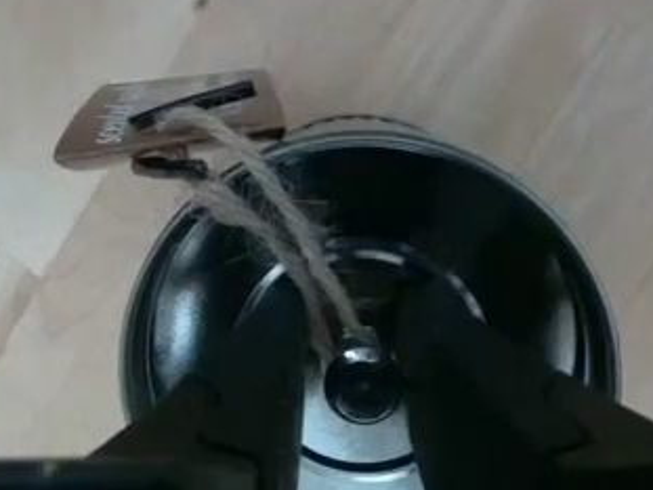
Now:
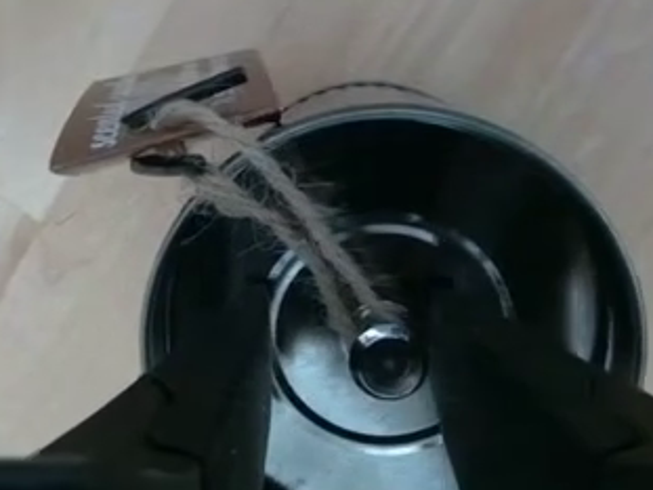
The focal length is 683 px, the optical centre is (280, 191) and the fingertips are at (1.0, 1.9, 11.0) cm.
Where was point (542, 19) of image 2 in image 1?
[535, 78]
